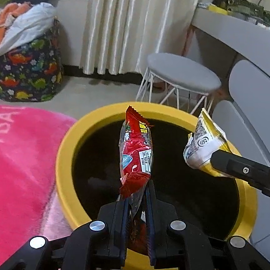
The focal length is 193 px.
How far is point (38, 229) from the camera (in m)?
0.174
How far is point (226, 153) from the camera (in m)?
0.161
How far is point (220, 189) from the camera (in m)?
0.287
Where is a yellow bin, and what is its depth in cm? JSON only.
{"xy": [65, 160], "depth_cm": 20.6}
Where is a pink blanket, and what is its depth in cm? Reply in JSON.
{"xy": [4, 164], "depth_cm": 21.2}
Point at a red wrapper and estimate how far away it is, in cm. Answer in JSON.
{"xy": [137, 160], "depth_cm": 12.9}
